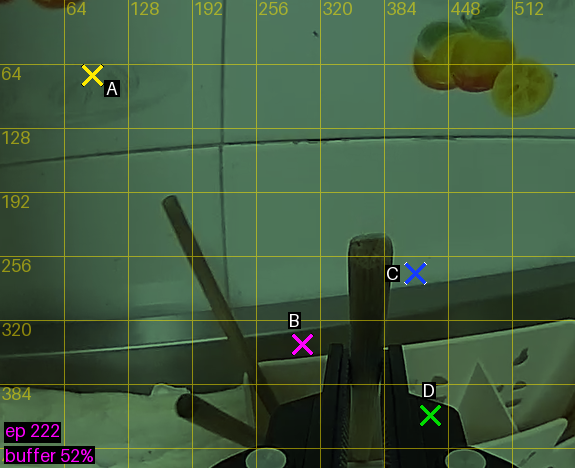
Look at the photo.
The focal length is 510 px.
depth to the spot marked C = 338 millimetres
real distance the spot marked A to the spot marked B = 195 millimetres
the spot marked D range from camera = 92 millimetres
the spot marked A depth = 227 millimetres
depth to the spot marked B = 310 millimetres
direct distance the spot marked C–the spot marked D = 253 millimetres
